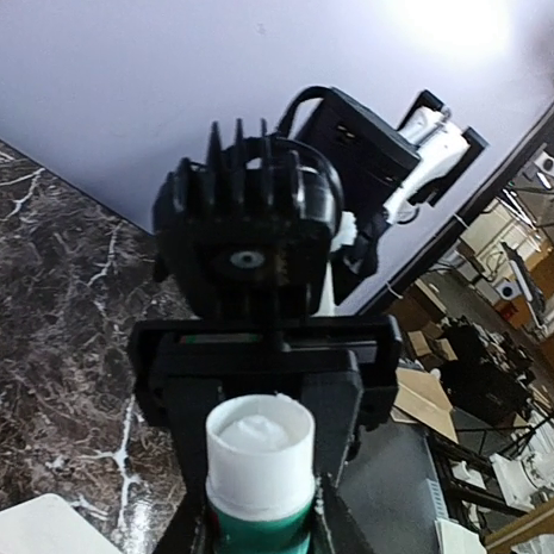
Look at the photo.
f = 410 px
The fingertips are 28.5 cm off the tabletop.
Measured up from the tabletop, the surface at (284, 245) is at 33.3 cm.
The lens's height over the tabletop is 36.1 cm.
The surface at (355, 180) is 34.0 cm above the tabletop.
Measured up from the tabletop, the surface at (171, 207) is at 32.9 cm.
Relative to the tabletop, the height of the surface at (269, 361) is 28.7 cm.
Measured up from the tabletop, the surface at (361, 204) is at 33.3 cm.
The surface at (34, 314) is 0.0 cm above the tabletop.
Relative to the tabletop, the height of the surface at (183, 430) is 26.2 cm.
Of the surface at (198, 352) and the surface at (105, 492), the surface at (105, 492) is lower.
